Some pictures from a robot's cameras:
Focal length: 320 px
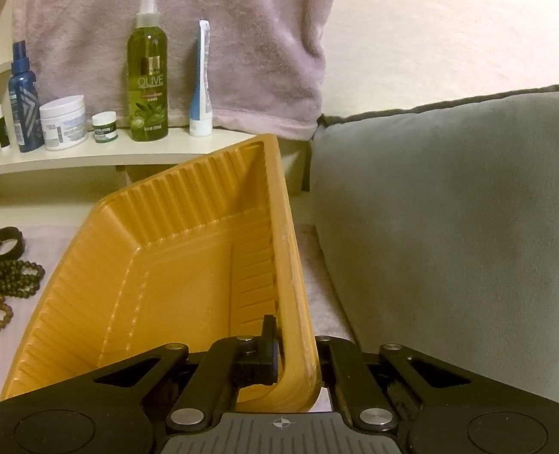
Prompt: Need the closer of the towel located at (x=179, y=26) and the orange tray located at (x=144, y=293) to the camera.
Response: It looks like the orange tray is nearer.

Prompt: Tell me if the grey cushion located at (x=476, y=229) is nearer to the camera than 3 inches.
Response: No.

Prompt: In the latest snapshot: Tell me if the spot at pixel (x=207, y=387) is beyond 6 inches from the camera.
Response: No.

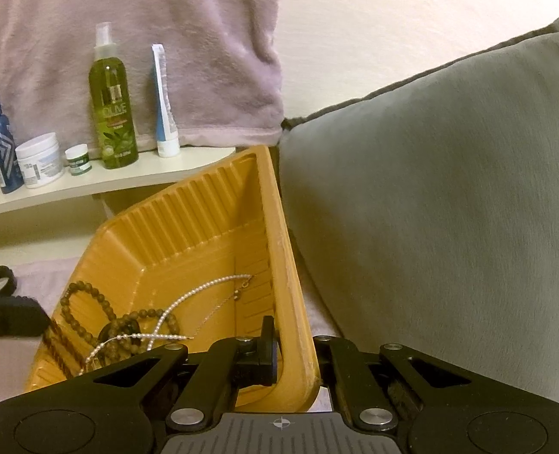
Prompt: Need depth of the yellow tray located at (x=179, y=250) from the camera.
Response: Somewhere near 13.1 inches.

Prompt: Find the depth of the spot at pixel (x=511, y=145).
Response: 5.5 inches.

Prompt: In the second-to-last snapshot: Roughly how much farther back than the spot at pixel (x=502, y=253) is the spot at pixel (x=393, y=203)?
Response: Roughly 2.9 inches.

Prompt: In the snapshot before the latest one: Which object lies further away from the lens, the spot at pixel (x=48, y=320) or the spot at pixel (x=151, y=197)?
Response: The spot at pixel (x=151, y=197) is the more distant one.

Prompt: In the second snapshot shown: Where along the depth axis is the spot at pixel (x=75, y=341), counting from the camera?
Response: 7.7 inches, roughly.

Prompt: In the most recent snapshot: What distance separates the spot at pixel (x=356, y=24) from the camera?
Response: It's about 14.9 inches away.

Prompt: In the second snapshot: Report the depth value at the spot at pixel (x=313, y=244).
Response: I'd say 11.0 inches.

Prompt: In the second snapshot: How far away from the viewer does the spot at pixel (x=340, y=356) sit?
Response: It's about 3.3 inches away.

